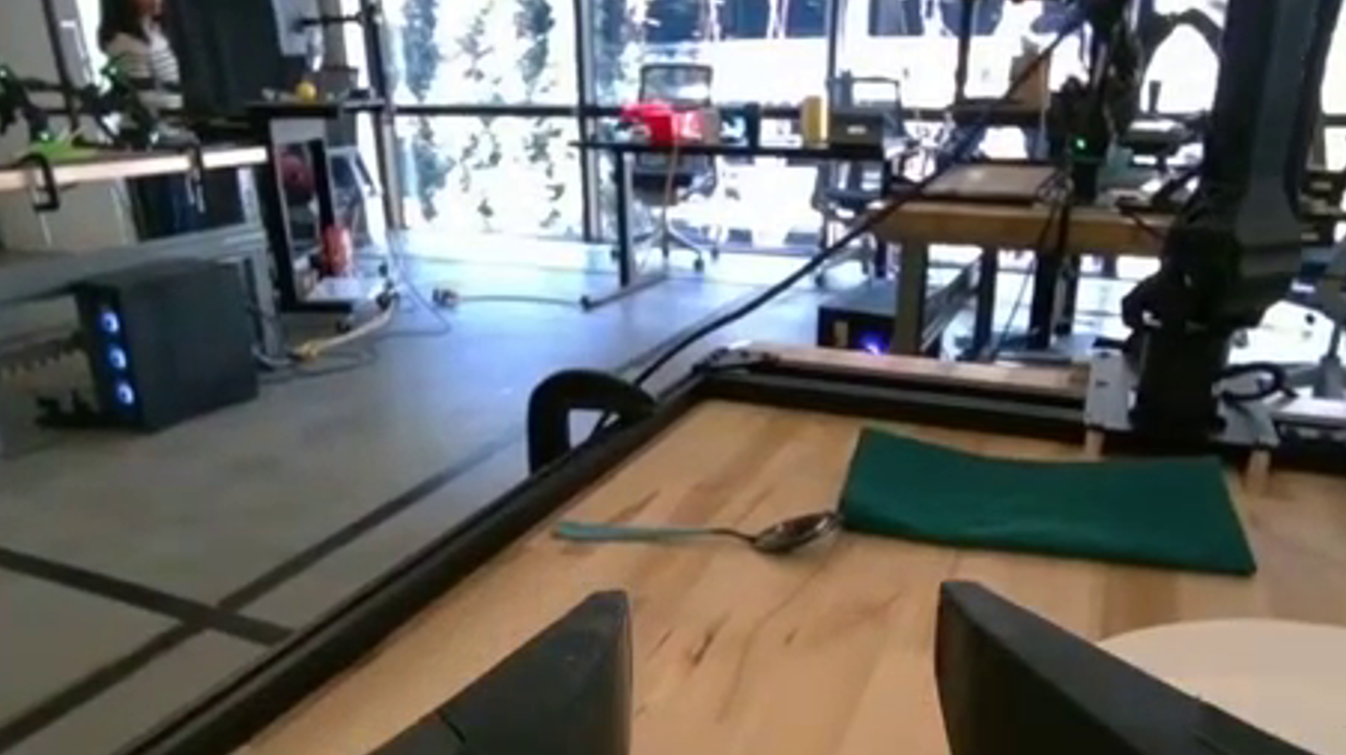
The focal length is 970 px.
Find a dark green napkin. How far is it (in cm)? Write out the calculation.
Location: (1141, 511)
Opposite edges: (848, 478), (1237, 518)
Size in the image = √((1237 - 848)² + (518 - 478)²) = 391 px
Actual size ≈ 22.8 cm
Distance from the camera = focal length × actual size / size in the image = 970 × 22.8 / 391 = 56.6 cm
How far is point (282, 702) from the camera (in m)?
0.413
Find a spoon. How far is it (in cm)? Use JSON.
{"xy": [789, 535], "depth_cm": 55.7}
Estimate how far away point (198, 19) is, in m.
3.678
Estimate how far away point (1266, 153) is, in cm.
61.4
